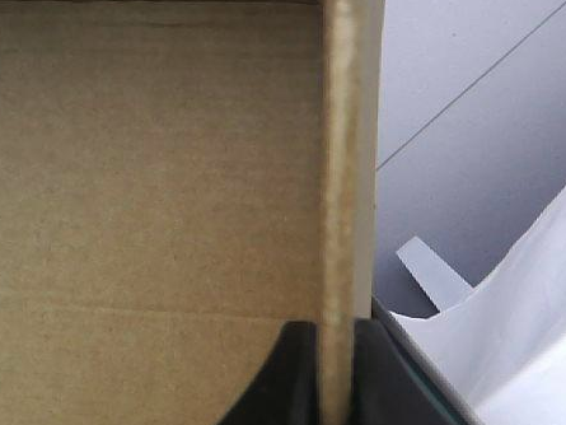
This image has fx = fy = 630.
Does the spot at pixel (426, 55) lie farther from the camera than the spot at pixel (131, 229)? Return a boolean.
=> true
Does the spot at pixel (209, 107) lie farther from the camera than the spot at pixel (491, 36)? Return a boolean.
=> false
Does the spot at pixel (127, 171) lie farther from the camera than the spot at pixel (415, 36)? Return a boolean.
=> false
I want to know how far the spot at pixel (127, 171) is from the spot at pixel (415, 36). Tell me briefly.
=> Best guess: 27.5 inches.
Depth to the spot at pixel (276, 136), please. Answer in a sentence.
=> Its depth is about 7.0 inches.
Based on this photo, what's the distance between the spot at pixel (276, 136) and the spot at pixel (131, 229)? Tell me briefly.
=> About 2.1 inches.
